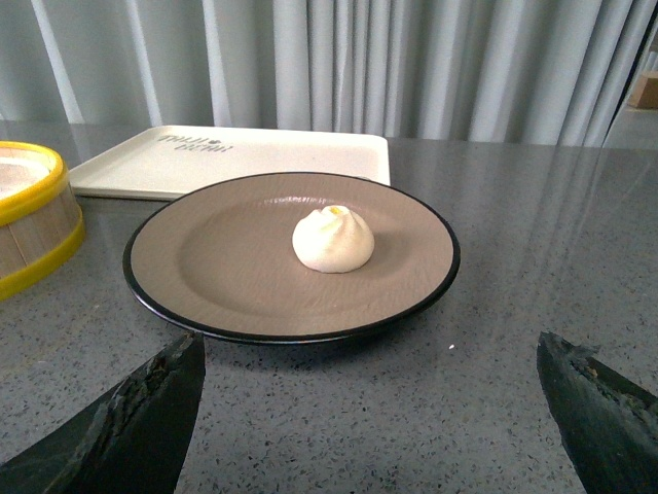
- gap fingertips the plate at pixel (211, 262): 0.214 metres.
